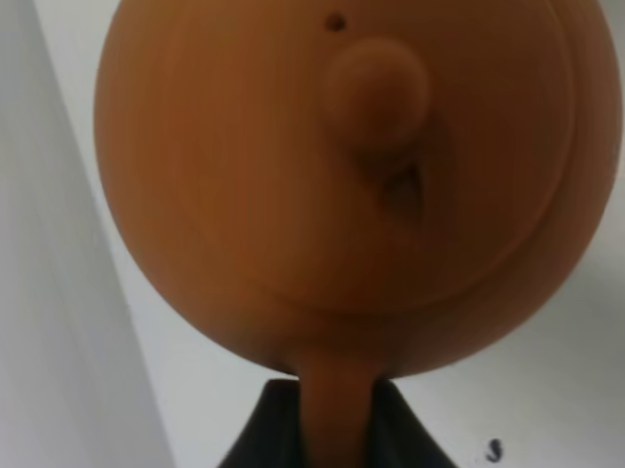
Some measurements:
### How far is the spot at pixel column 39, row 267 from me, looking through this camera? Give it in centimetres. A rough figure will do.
40 centimetres.

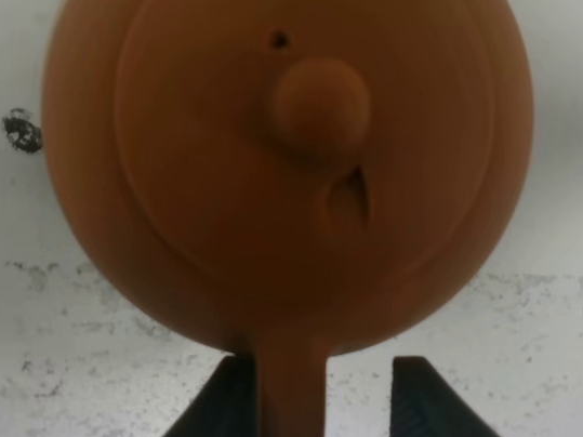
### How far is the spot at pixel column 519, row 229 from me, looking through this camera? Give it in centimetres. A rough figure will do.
17 centimetres.

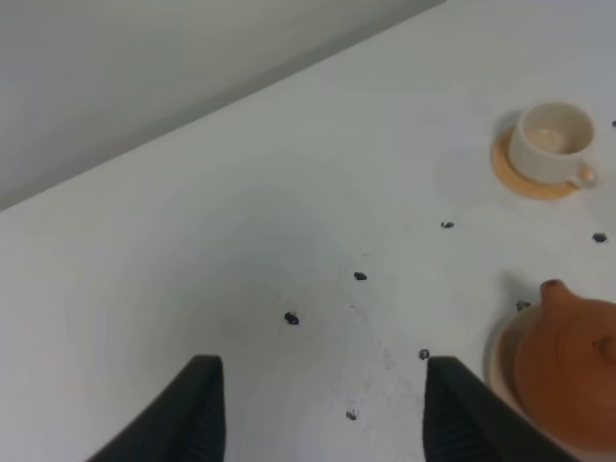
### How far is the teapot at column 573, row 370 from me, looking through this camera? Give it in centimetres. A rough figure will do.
33 centimetres.

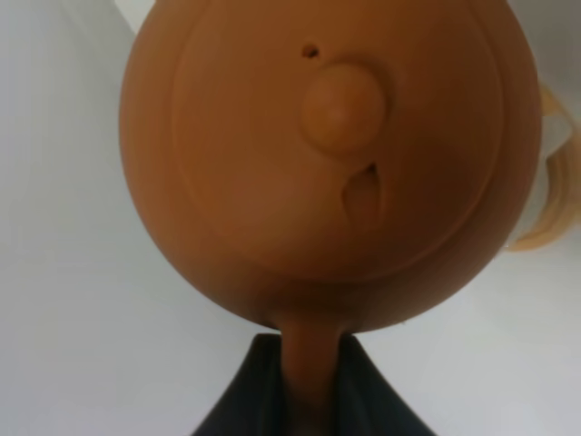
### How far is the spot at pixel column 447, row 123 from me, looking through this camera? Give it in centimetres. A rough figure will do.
9 centimetres.

